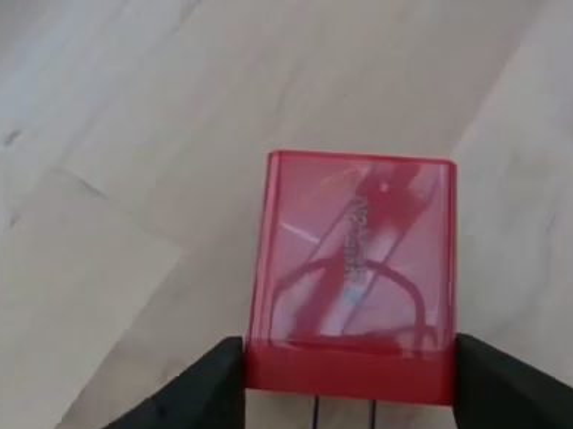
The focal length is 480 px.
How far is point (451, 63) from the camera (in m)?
0.14
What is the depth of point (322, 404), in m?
0.12
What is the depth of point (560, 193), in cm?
12.7
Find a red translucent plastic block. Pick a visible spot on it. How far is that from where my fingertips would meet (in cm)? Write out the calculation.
Where the fingertips would meet: pixel (344, 353), depth ~ 11.0 cm
Red translucent plastic block: pixel (350, 331), depth ~ 9.6 cm
Forward = object depth - fingertip depth = 9.6 - 11.0 = -1.4 cm
Right of the fingertips ~ 0.0 cm
Down from the fingertips ~ -0.7 cm
Distance = sqrt(forward**2 + right**2 + down**2) = sqrt((-1.4)**2 + 0.0**2 + (-0.7)**2) = 1.6 cm
